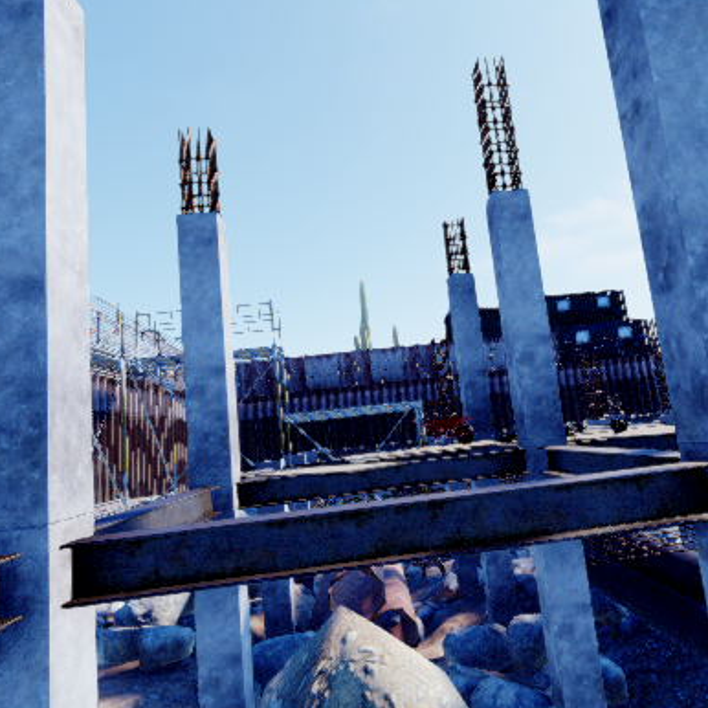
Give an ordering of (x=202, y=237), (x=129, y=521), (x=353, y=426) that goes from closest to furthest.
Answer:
(x=129, y=521) < (x=202, y=237) < (x=353, y=426)

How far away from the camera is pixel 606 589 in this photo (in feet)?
37.3

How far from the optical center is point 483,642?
1270 centimetres

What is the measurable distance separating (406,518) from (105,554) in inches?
78.1

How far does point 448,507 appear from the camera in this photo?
160 inches

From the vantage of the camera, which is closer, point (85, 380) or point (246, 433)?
point (85, 380)

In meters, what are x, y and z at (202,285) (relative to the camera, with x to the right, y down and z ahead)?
(-2.23, -1.06, 9.20)

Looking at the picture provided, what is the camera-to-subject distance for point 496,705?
30.6 feet

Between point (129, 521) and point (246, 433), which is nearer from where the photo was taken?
point (129, 521)

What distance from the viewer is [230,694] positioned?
8.41 metres

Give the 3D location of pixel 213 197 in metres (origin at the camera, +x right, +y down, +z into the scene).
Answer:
(-2.18, -2.53, 9.62)

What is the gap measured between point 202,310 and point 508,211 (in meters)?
5.06

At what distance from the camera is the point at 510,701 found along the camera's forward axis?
31.0 ft

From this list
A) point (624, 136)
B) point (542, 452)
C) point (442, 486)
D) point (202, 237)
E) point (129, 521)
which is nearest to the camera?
point (624, 136)

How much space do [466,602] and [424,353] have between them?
20.3 meters

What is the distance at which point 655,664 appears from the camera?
1042cm

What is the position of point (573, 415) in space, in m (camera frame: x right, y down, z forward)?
(12.91, 3.56, 33.11)

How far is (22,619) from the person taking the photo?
3.79 meters

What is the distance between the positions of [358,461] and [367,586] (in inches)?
257

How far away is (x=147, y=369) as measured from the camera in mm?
18315

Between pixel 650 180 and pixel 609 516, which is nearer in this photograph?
pixel 609 516

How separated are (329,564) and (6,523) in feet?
6.51

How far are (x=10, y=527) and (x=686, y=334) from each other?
15.4ft
